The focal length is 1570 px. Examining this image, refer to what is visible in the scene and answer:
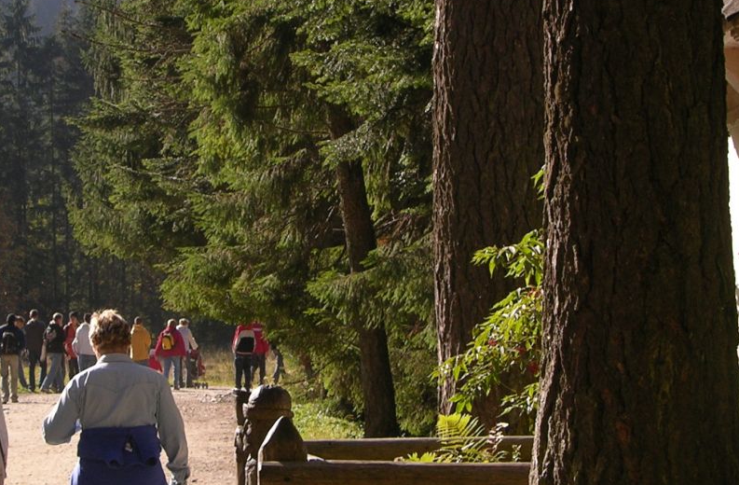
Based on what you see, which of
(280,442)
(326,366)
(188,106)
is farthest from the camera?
(188,106)

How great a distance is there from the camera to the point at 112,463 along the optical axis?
8.40 m

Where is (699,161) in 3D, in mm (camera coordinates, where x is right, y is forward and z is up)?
(1092, 5317, 271)

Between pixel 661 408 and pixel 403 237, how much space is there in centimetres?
1222

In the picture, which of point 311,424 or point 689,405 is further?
point 311,424

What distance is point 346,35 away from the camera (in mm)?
16715

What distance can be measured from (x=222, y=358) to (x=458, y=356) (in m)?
57.3

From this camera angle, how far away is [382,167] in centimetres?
1723

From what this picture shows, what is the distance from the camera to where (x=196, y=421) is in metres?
29.1

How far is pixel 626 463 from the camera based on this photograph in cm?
524

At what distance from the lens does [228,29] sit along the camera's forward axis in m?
21.4

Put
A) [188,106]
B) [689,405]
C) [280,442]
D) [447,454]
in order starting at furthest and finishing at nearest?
[188,106]
[447,454]
[280,442]
[689,405]

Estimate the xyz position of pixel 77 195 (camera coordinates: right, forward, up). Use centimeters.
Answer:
(-879, 4696, 141)

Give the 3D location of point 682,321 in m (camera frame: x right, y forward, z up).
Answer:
(1.02, 5.25, -0.25)

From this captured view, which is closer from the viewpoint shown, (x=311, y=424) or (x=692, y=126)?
(x=692, y=126)

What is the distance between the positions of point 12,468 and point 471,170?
45.9 feet

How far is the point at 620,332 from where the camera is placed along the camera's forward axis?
5245 mm

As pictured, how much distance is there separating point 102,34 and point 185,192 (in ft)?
23.1

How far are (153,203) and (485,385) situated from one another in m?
23.9

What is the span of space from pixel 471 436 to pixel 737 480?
2.39 meters

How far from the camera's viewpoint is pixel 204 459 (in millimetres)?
22292

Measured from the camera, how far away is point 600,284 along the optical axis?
17.3 feet
